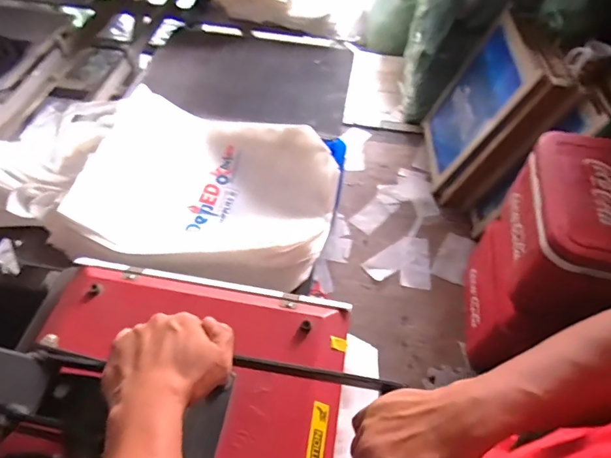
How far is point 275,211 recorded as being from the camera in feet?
2.603

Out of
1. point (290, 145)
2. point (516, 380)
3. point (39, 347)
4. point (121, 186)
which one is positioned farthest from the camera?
point (290, 145)

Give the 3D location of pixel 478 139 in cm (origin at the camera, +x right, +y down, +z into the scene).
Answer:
(77.5, -40.0, 190.1)

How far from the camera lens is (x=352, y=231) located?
189.4 cm

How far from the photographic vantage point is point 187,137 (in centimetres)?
83.7

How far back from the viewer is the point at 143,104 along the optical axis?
818mm

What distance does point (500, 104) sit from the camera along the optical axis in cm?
223.2

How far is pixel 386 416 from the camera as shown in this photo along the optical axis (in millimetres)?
359

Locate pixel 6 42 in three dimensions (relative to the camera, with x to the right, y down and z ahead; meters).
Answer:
(-0.836, -0.522, 1.183)

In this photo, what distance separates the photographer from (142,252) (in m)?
0.715

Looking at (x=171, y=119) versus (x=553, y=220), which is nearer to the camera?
(x=171, y=119)

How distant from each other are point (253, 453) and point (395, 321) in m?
1.248

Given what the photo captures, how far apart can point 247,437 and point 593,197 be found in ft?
3.476

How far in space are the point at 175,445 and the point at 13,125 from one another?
109.4 centimetres

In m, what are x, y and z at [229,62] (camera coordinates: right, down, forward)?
(-0.214, -0.467, 1.191)

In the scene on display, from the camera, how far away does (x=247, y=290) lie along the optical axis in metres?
0.582

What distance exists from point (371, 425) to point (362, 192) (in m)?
1.713

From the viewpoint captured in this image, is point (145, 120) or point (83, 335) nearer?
point (83, 335)

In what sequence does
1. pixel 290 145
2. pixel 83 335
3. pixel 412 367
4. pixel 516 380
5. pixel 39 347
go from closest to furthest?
pixel 516 380
pixel 39 347
pixel 83 335
pixel 290 145
pixel 412 367

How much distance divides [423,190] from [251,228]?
4.828 feet

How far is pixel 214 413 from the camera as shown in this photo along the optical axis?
1.554 ft

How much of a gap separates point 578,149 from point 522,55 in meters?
0.716
